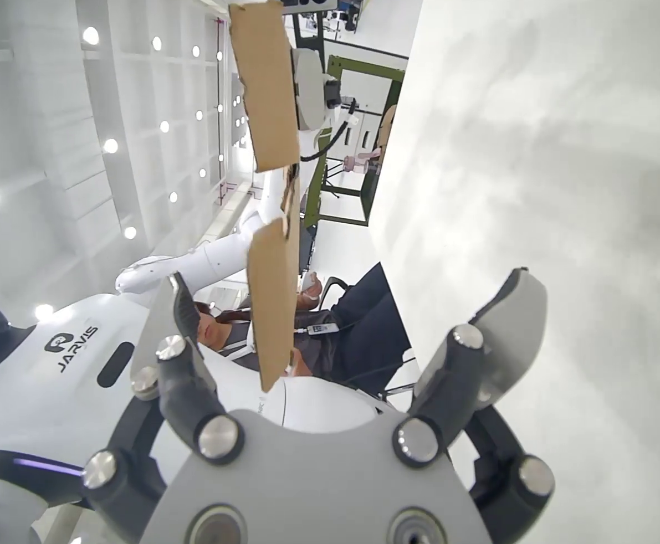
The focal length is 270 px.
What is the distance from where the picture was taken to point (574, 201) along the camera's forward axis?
18.7cm

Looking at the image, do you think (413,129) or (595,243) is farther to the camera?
(413,129)

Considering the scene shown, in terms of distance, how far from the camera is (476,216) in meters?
0.306

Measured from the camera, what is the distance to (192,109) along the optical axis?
17.941 ft

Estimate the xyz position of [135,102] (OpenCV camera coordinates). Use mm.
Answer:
(-3432, -2957, 4179)

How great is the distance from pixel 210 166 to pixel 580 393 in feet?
25.549

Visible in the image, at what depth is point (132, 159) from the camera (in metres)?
4.407

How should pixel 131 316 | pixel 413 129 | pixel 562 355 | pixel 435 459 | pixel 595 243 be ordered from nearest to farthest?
pixel 435 459, pixel 595 243, pixel 562 355, pixel 131 316, pixel 413 129

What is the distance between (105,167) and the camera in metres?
4.030

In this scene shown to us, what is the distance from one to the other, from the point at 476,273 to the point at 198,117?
7273mm

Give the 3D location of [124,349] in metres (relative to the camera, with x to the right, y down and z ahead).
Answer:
(-0.304, 0.115, 0.378)

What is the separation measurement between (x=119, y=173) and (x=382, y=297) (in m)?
5.421

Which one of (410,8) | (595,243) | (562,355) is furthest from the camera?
(410,8)

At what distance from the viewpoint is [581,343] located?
7.05 inches

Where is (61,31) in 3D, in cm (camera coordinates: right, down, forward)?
(-355.6, -315.2, 277.8)

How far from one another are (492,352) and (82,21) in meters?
5.831

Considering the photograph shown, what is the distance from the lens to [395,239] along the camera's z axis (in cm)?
56.6

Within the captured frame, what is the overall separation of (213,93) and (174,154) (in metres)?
2.048

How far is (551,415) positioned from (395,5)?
3687 millimetres

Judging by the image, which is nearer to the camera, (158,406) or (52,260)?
(158,406)

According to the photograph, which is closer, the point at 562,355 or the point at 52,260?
the point at 562,355

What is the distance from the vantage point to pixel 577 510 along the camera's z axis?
0.541 feet

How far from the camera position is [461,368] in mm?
69
